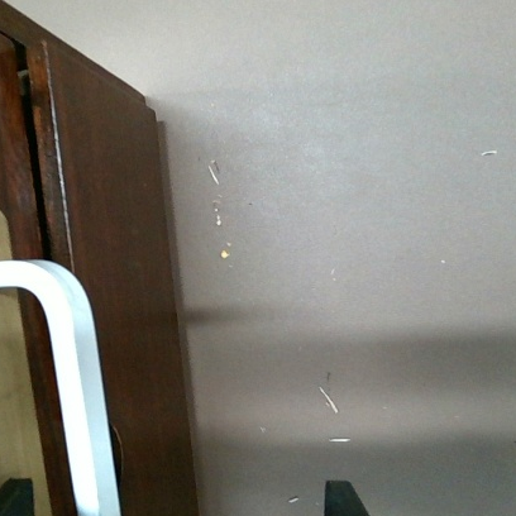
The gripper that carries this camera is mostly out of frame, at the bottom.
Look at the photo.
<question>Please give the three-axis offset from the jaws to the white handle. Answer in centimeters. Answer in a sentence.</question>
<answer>The white handle is 3.2 centimeters left, 7.0 centimeters up and 2.6 centimeters back.</answer>
